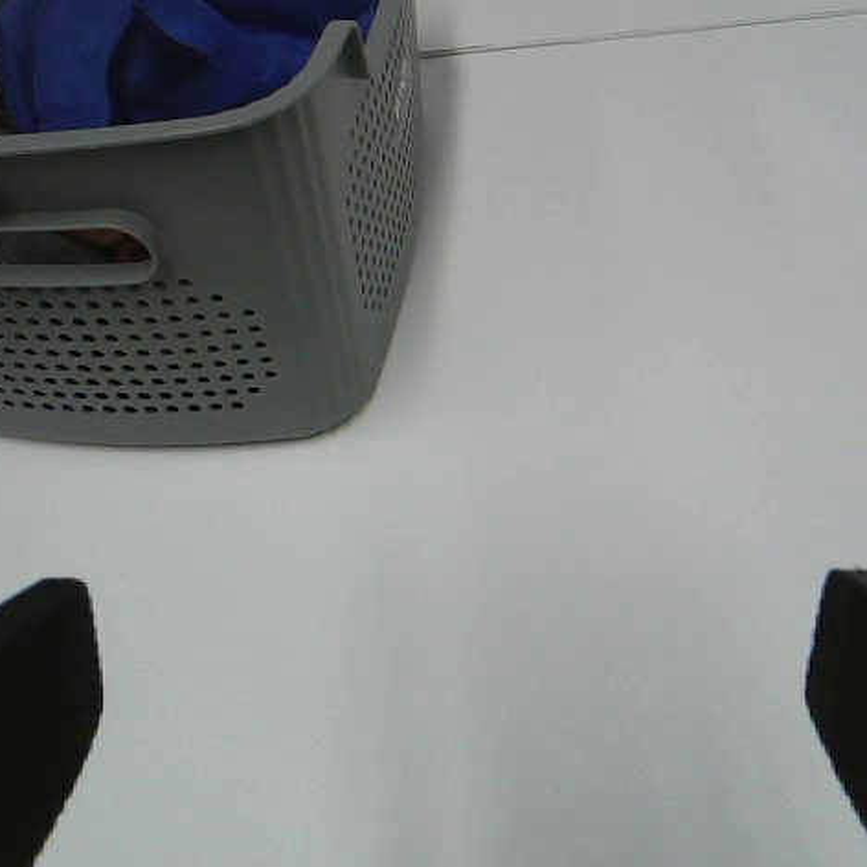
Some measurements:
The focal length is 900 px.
[request] Is the grey perforated basket seen at (219, 278) at a distance of less than 10 centimeters from the tips of the gripper fingers?
[reply] no
